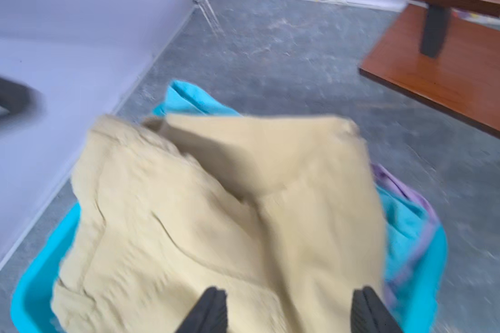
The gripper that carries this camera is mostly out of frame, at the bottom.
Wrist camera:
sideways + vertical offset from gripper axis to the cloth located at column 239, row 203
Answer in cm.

left by 3.9 centimetres and down by 6.3 centimetres

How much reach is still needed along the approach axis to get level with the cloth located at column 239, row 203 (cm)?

13.1 centimetres

